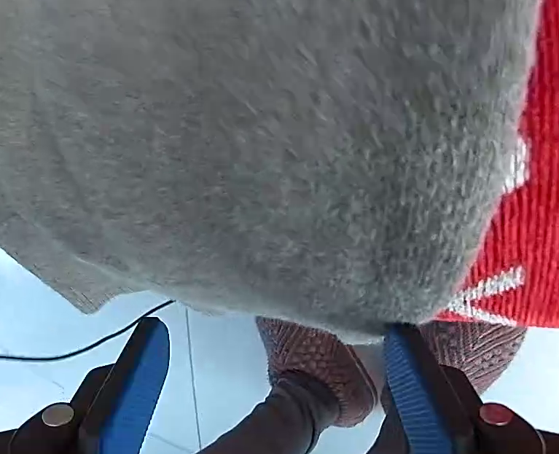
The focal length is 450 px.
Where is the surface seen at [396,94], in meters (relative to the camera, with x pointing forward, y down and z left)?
(0.066, -0.020, -0.018)

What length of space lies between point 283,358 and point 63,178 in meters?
0.453

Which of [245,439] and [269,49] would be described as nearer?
[269,49]

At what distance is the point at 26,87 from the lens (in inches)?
3.88

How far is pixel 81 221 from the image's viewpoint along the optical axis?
0.399ft

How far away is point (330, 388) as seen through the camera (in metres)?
0.521

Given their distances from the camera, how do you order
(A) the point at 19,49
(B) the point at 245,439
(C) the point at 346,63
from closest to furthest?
1. (C) the point at 346,63
2. (A) the point at 19,49
3. (B) the point at 245,439

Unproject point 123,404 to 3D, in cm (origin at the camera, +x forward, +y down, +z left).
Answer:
(8.5, 3.7, 3.3)

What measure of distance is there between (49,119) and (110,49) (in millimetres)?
32

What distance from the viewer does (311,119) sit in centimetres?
7.4

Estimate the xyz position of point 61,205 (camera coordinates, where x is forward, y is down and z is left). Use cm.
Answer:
(12.0, -0.6, 6.3)

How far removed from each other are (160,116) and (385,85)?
4.6 cm

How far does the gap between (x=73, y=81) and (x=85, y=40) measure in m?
0.012

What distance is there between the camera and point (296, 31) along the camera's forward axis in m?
0.064

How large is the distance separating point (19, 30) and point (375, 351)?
19.78 inches

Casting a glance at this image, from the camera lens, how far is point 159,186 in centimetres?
10.1

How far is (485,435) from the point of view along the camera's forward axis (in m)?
0.071

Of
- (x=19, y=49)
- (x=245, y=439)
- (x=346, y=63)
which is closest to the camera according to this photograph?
(x=346, y=63)

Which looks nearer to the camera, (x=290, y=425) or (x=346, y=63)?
(x=346, y=63)

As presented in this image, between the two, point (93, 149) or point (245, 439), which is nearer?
point (93, 149)

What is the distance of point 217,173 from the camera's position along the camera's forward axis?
0.092m

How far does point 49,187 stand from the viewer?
0.385ft

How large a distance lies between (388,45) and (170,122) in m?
0.047
